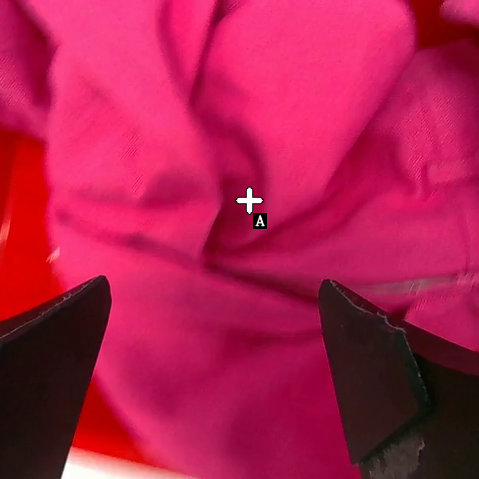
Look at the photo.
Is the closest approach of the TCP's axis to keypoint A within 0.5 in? no
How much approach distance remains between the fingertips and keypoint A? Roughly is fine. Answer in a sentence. To be level with keypoint A, the gripper must still advance 3 in.
